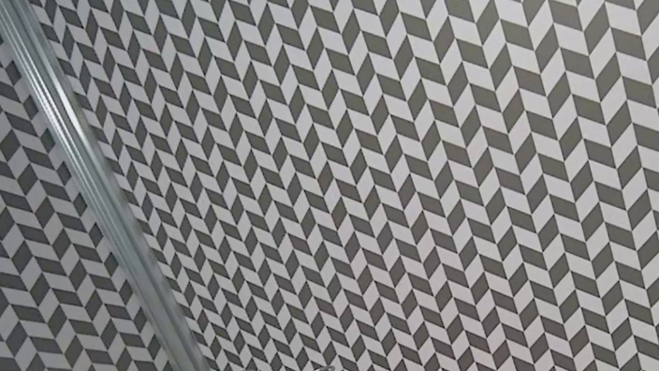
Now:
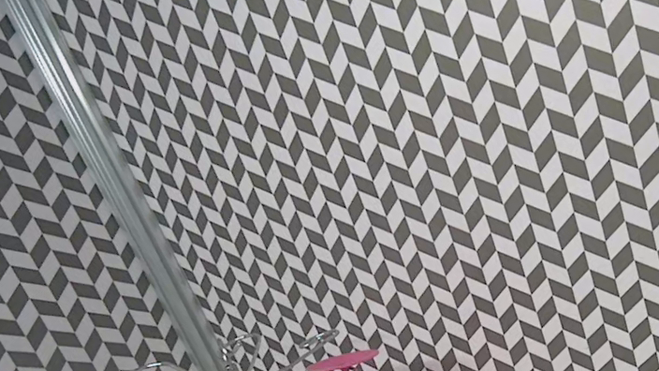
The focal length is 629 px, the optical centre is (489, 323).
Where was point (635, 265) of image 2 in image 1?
[624, 303]
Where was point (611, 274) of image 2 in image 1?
[602, 311]
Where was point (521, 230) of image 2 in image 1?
[514, 269]
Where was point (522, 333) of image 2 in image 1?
[515, 368]
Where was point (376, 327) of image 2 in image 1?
[371, 363]
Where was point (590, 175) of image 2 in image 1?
[579, 218]
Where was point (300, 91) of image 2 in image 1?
[300, 135]
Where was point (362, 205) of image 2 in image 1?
[359, 244]
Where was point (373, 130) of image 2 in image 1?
[370, 173]
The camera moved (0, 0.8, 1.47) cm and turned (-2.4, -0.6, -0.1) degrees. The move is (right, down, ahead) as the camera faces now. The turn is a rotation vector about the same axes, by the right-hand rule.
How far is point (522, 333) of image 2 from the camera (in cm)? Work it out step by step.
Same point in image 1: (515, 368)
Lens distortion: small
Corrected for the turn = (515, 368) rotated by (2.4, 0.6, 0.1) degrees = (521, 342)
Parallax in y = 342 - 333 = 9 px, too small to triangulate
Depth by eye ≈ 70.0 cm
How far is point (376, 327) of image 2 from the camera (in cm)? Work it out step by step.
Same point in image 1: (371, 363)
Lens distortion: small
Corrected for the turn = (371, 363) rotated by (2.4, 0.6, 0.1) degrees = (378, 336)
Parallax in y = 336 - 327 = 9 px, too small to triangulate
Depth by eye ≈ 77.7 cm
